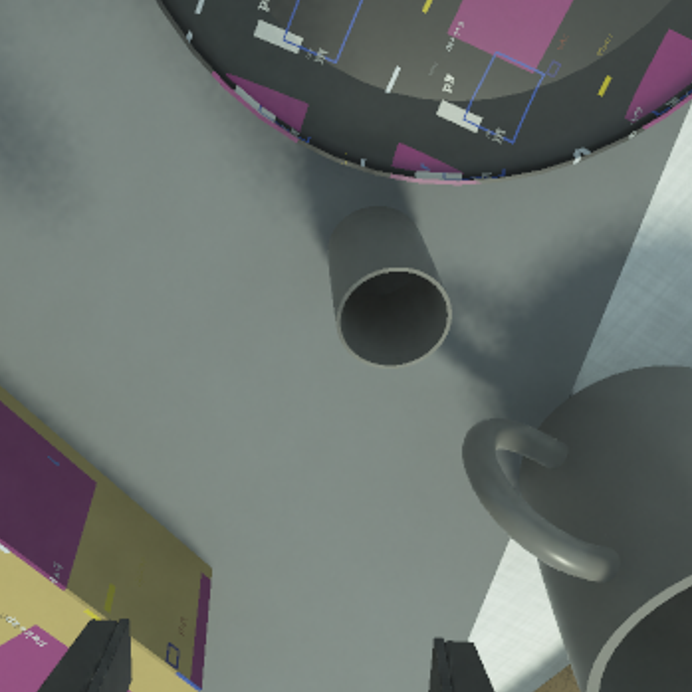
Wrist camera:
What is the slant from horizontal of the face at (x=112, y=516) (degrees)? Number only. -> 90
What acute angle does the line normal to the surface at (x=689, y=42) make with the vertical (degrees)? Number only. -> 23
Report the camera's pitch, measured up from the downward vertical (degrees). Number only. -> 31
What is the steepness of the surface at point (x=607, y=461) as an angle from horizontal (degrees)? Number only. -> 87
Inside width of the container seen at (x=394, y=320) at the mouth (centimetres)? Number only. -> 3
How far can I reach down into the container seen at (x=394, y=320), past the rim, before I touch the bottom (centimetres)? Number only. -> 4
